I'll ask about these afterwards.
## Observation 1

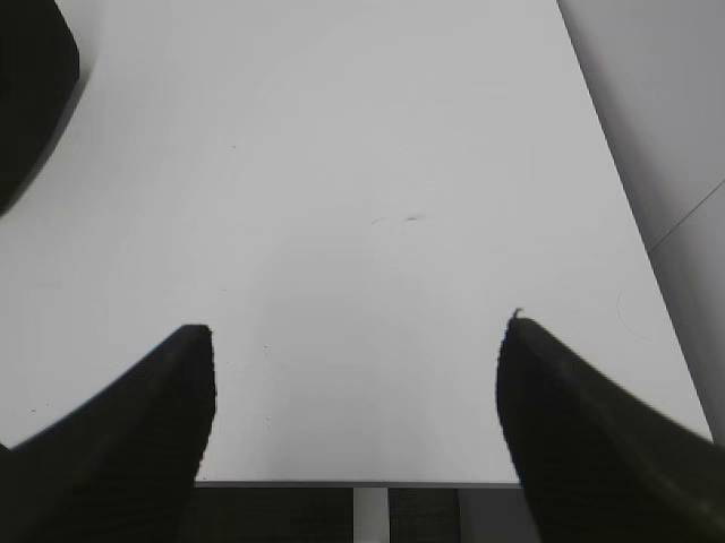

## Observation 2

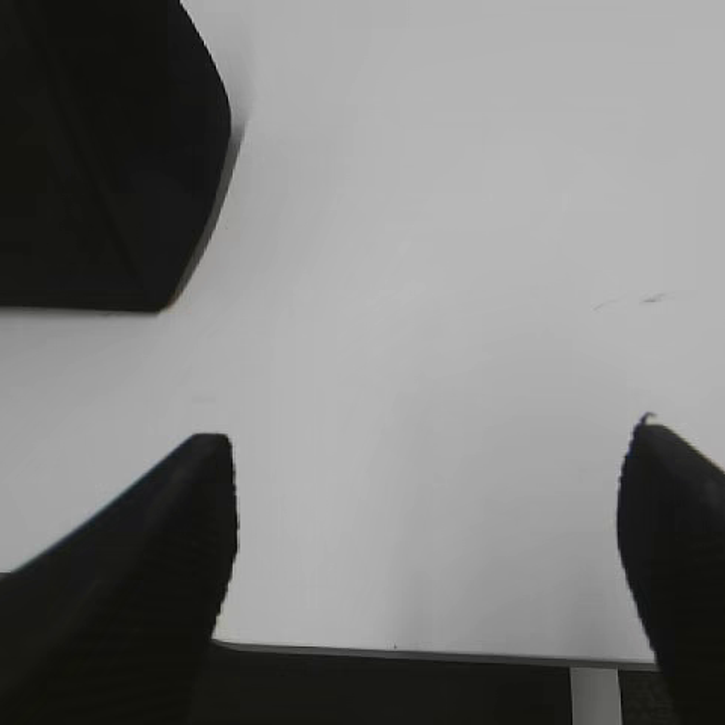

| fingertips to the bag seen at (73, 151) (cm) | 27 |
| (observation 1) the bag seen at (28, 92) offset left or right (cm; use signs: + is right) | -19 |
